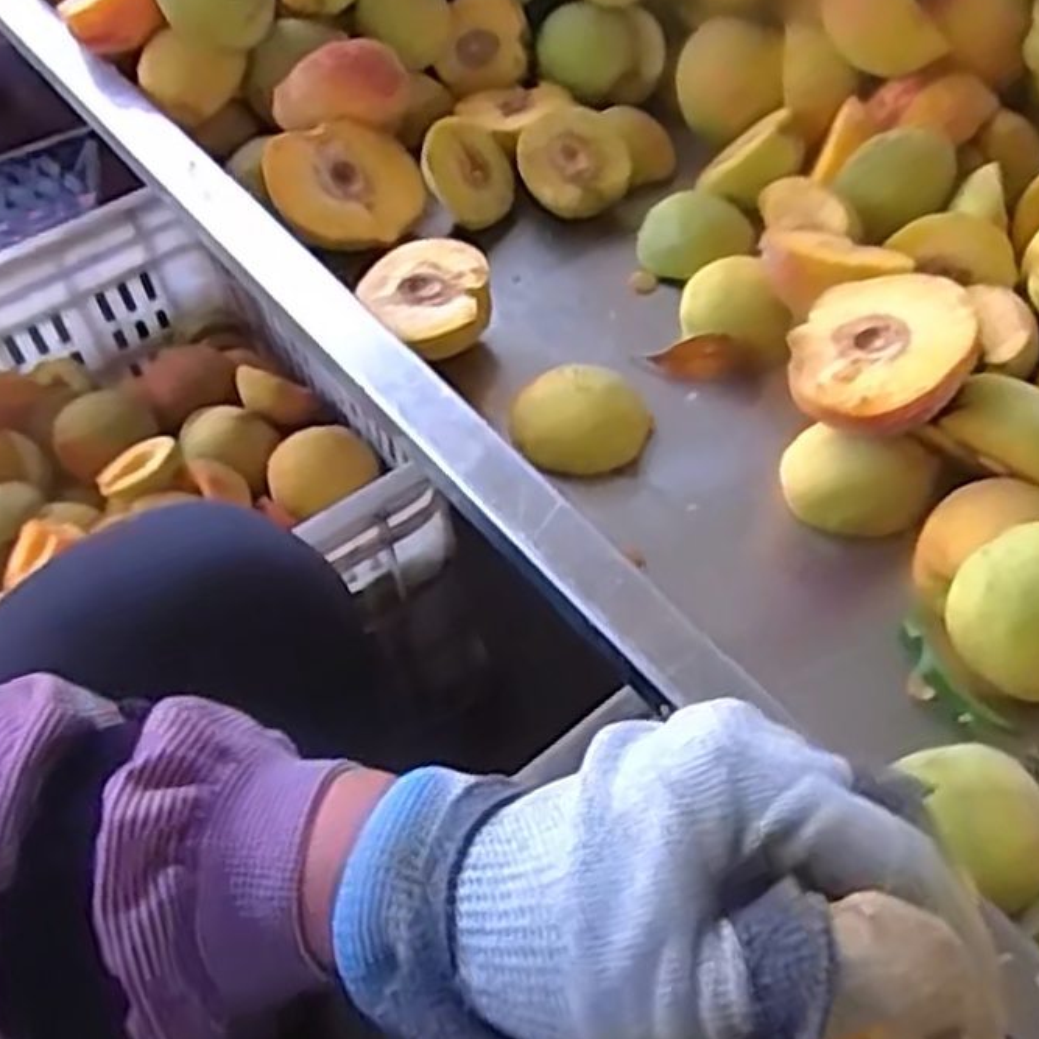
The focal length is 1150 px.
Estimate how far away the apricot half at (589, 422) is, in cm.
50.6
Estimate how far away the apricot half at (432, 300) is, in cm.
53.5
